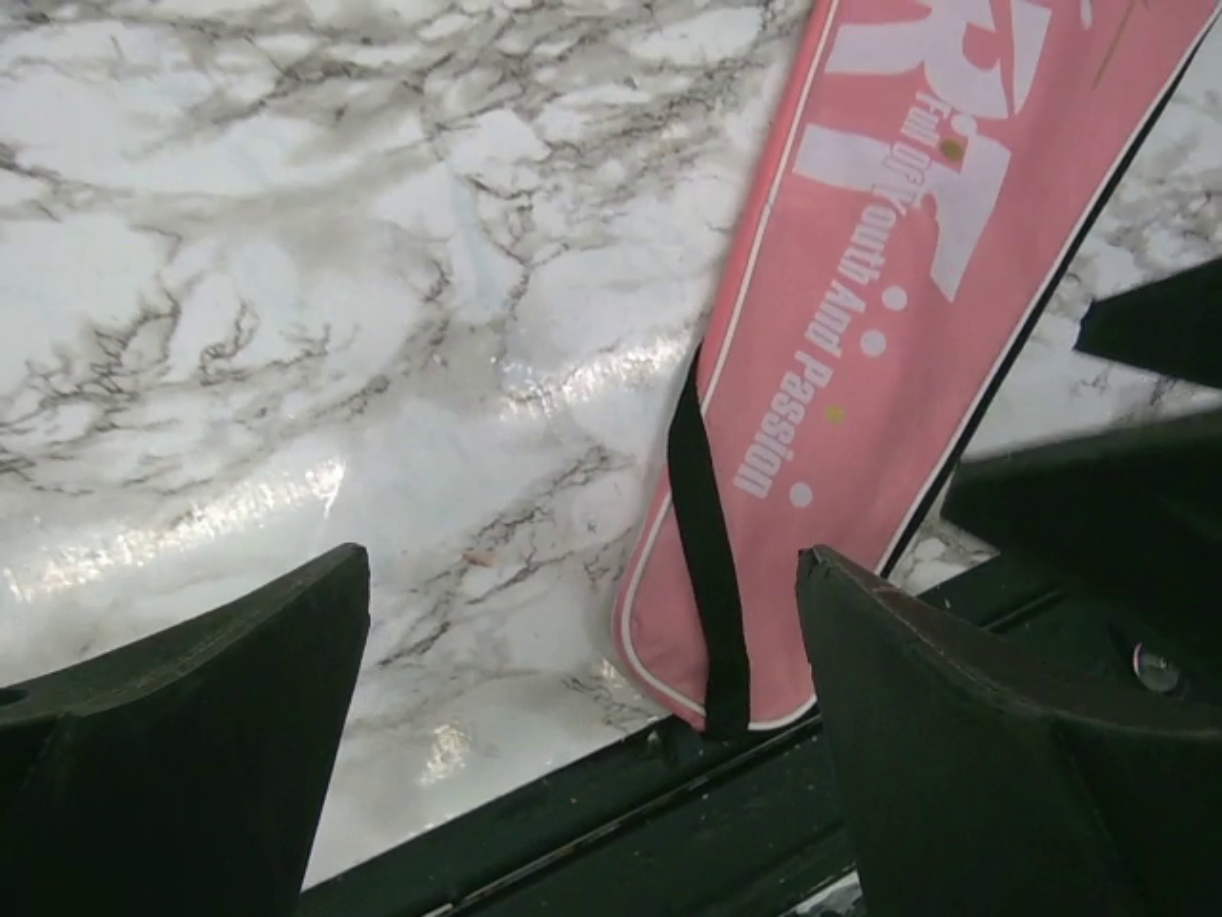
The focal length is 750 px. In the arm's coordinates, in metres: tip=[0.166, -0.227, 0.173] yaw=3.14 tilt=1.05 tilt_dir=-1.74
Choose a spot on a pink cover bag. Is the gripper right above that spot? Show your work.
Pink cover bag: at (951, 142)
Going straight down, the gripper lands at: (490, 571)
Gap right in the image: about 0.210 m
Gap up in the image: about 0.201 m
Image right, in the arm's axes = (cos(yaw), sin(yaw)) = (cos(3.14), sin(3.14)) = (-1.000, 0.002)
Image up, in the arm's axes = (-sin(yaw), cos(yaw)) = (-0.002, -1.000)
Move = gap right * image right + gap up * image up = 0.210 * (-1.000, 0.002) + 0.201 * (-0.002, -1.000) = (-0.210, -0.201) m
New position = tip + move = (0.166, -0.227) + (-0.210, -0.201) = (-0.044, -0.428) m
Length of the move = sqrt((-0.210)^2 + (-0.201)^2) = 0.291 m
Lined up (within 0.02 m)? 0.291 >= 0.02, so no
